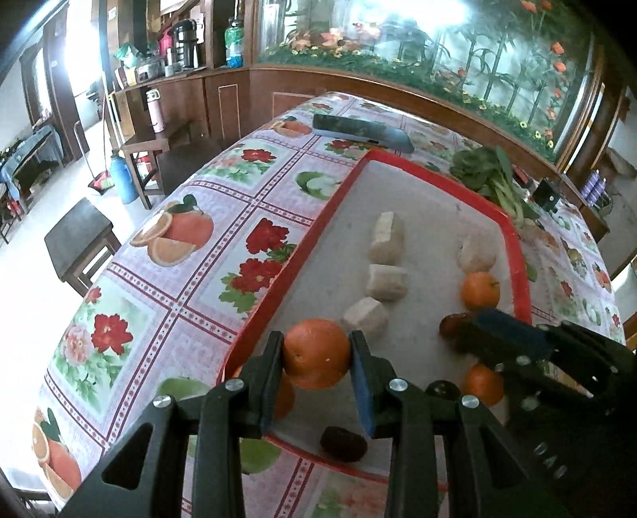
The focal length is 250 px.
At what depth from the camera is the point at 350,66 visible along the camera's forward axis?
84.3 centimetres

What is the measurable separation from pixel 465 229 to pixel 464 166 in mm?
161

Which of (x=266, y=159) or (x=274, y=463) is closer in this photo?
(x=274, y=463)

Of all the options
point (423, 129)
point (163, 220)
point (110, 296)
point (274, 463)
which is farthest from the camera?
point (423, 129)

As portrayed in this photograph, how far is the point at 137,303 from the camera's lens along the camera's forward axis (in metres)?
0.15

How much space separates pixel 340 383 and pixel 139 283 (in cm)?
16.7

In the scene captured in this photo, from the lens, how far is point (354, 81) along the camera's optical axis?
2.838 feet

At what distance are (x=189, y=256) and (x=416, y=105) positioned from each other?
1195 mm

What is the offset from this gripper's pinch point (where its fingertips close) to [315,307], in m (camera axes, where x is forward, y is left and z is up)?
(0.039, -0.001, 0.012)

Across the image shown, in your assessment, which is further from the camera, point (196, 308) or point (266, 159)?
point (266, 159)

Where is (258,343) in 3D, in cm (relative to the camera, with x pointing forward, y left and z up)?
(14.6, 3.5, -4.3)

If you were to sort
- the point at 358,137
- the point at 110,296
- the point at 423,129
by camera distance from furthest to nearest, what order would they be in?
1. the point at 423,129
2. the point at 358,137
3. the point at 110,296

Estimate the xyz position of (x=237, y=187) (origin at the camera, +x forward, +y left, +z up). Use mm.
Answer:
(231, 79, 90)

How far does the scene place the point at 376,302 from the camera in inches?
5.87

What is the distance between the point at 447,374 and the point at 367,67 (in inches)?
49.68

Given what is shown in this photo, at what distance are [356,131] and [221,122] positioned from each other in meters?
1.15

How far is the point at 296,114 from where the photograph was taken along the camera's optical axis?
35.9 cm

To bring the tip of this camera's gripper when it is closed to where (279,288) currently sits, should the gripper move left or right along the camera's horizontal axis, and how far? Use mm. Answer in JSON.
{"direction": "left", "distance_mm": 22}

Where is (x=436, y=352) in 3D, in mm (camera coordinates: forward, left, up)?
(158, -90, -57)

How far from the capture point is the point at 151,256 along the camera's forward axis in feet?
0.56

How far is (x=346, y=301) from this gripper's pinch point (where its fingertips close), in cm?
5.3

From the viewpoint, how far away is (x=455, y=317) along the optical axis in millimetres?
157

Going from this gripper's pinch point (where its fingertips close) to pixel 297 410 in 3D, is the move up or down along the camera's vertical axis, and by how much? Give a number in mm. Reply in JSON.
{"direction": "down", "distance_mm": 46}

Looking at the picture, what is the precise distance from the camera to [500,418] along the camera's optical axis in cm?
12.7

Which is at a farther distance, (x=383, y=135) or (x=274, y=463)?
(x=383, y=135)

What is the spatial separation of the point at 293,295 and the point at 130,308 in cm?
12.7

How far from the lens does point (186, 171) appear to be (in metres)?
0.82
